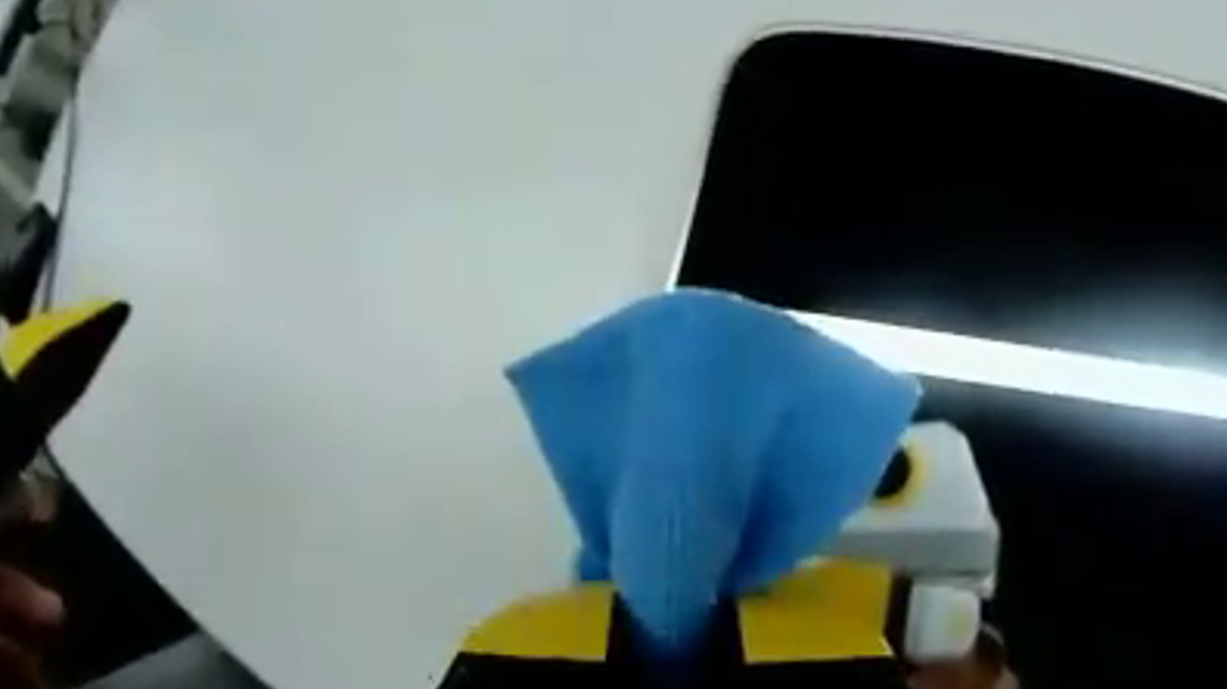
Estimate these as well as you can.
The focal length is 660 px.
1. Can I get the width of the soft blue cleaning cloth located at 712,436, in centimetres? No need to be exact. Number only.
5
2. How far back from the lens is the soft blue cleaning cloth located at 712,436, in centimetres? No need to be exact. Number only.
10
